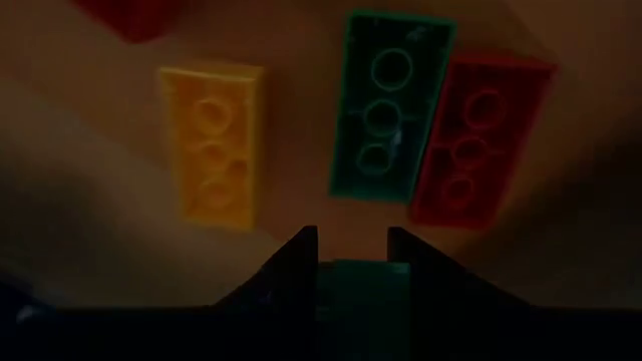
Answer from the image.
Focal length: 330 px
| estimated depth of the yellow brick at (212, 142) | 121 millimeters |
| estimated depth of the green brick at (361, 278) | 80 millimeters |
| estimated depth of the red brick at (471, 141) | 114 millimeters |
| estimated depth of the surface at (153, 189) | 162 millimeters |
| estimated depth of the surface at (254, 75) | 110 millimeters |
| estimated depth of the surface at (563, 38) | 111 millimeters |
